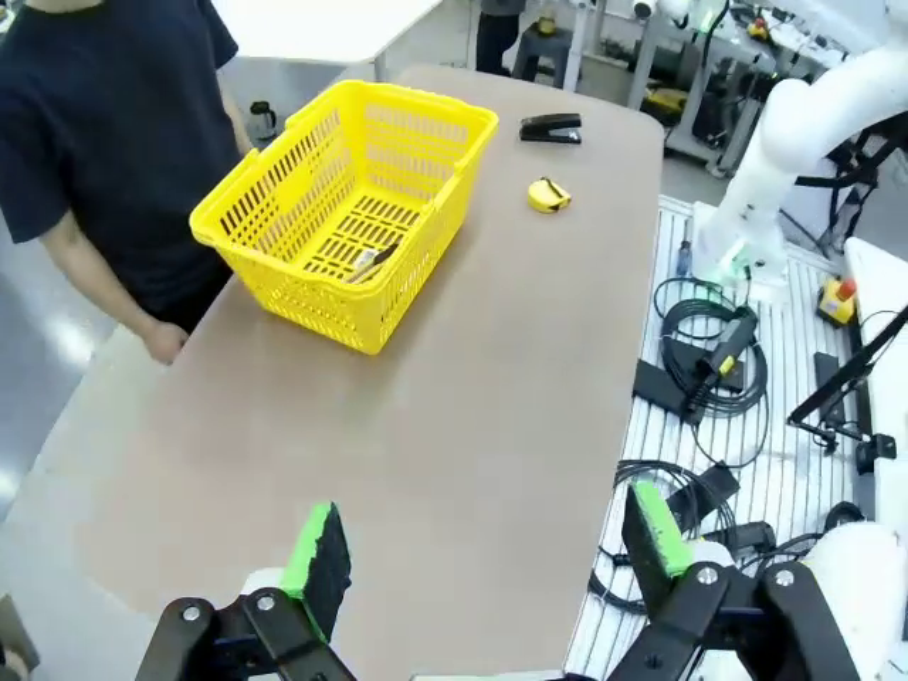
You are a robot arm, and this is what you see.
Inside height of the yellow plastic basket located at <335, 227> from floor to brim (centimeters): 19
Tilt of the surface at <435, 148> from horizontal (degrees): 81
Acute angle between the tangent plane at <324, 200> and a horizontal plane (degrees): 84
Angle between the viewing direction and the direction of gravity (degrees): 33
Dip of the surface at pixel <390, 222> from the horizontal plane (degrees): 2
